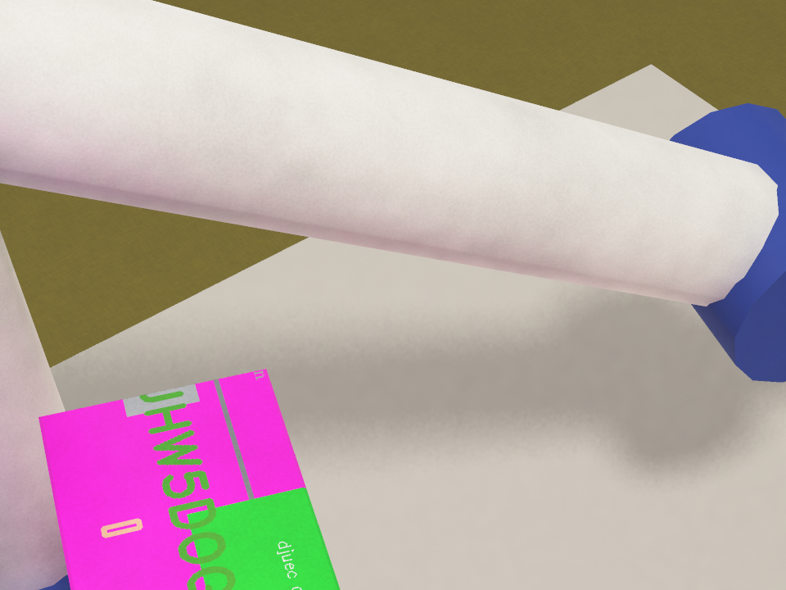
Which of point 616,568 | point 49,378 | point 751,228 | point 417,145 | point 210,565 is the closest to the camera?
point 210,565

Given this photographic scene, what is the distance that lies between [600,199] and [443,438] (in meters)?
0.295

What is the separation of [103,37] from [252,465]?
0.377 feet

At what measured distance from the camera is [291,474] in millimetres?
361

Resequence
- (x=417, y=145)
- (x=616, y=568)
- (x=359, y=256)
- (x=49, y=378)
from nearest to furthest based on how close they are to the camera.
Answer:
(x=417, y=145), (x=49, y=378), (x=616, y=568), (x=359, y=256)

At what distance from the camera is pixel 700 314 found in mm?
566

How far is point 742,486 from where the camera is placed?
73.7 cm

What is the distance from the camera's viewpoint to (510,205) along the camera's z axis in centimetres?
45.9

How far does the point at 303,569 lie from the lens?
0.342 metres

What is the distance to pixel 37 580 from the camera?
1.610 ft

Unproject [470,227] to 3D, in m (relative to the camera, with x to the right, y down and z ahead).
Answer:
(0.024, -0.021, 0.456)

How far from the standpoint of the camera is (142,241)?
2.009 metres

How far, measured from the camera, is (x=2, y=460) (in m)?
0.444

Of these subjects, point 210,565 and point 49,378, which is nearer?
point 210,565

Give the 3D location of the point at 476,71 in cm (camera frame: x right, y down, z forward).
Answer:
(13.1, -34.8, 229.7)

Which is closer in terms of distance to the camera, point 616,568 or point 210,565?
point 210,565

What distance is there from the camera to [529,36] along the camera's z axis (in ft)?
7.762

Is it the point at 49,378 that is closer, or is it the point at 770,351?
the point at 49,378

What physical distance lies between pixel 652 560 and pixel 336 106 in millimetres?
368

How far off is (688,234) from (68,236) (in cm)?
160.2

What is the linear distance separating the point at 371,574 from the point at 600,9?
6.118 ft

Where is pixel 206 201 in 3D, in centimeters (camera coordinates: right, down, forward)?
(-5.2, -2.6, 40.8)
